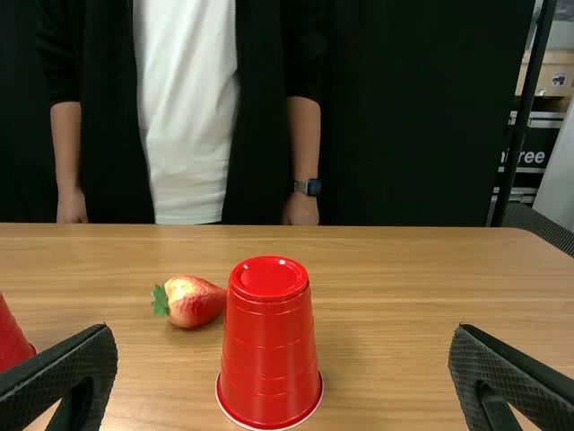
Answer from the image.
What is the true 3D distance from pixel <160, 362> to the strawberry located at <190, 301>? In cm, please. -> Estimated: 6.4 centimeters.
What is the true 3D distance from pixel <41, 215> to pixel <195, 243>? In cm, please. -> Estimated: 49.1 centimeters.
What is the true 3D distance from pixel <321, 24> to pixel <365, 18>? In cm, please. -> Estimated: 14.0 centimeters.
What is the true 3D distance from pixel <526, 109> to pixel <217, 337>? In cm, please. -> Estimated: 117.4 centimeters.
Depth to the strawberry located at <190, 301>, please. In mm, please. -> The strawberry located at <190, 301> sits about 363 millimeters away.
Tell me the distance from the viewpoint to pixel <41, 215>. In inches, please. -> About 32.0 inches.
